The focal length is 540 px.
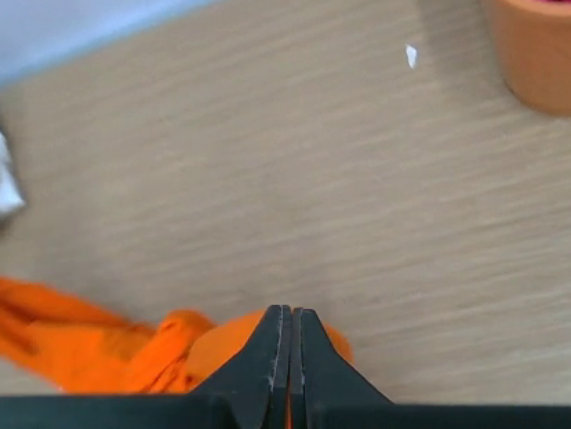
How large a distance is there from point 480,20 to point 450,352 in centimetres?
35.9

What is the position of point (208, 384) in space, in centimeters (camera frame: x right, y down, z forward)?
(-1.3, 2.9, 9.0)

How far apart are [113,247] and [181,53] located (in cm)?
27.4

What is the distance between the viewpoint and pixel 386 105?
23.23 inches

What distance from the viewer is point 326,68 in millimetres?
639

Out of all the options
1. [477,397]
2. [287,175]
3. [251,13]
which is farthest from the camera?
[251,13]

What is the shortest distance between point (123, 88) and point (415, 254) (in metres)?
0.464

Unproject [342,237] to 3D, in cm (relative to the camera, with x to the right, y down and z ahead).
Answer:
(5.8, 2.4, 54.8)

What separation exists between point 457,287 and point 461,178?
11.0 cm

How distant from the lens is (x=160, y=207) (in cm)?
64.8

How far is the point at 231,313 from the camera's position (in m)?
0.560

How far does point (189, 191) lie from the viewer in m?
0.642

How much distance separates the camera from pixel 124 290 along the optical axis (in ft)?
2.039

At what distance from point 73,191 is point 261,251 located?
29.1cm

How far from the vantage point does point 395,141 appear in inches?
22.44

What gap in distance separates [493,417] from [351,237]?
515 mm

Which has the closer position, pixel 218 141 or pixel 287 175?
pixel 287 175

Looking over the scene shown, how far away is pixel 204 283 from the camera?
586 millimetres

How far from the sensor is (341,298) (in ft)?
1.718

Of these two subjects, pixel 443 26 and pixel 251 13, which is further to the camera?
pixel 251 13

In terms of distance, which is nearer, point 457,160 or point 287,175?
point 457,160

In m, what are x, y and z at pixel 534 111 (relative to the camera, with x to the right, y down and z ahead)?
(0.243, -0.101, 0.528)

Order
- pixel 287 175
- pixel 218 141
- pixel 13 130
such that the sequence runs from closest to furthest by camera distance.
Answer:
pixel 287 175 < pixel 218 141 < pixel 13 130
